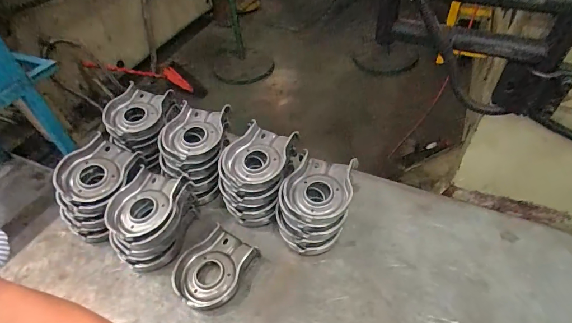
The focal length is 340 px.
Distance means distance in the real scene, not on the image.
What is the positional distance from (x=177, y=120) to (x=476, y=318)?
0.569 meters

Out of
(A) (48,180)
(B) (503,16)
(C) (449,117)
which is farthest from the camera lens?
(C) (449,117)

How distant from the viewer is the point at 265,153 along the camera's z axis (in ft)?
1.863

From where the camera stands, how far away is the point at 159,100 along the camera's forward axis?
2.200 ft

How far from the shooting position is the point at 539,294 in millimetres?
478

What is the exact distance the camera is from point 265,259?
0.542 metres

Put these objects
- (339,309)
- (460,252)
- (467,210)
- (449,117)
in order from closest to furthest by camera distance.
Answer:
(339,309)
(460,252)
(467,210)
(449,117)

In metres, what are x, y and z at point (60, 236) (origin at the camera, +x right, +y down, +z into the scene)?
(-0.400, 0.132, 0.602)

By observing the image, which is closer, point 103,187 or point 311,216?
point 311,216

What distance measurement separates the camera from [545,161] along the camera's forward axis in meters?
0.543

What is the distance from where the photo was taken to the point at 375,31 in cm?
243.2

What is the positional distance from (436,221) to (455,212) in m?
0.042

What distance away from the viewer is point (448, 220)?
1.881 ft

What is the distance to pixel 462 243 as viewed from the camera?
0.543 metres

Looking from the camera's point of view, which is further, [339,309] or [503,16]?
[339,309]

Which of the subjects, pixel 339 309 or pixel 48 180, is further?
pixel 48 180

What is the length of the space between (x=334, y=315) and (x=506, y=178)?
1.268 ft

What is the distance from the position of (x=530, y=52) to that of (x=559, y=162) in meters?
0.245

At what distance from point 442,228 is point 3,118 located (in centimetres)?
237.0

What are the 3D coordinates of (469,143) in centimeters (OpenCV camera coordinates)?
(30.6, -3.0, 56.3)

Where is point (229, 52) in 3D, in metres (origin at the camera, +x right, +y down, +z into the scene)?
(-0.409, -0.786, 2.462)

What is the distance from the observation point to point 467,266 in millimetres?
516

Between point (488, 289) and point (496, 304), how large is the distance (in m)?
0.023
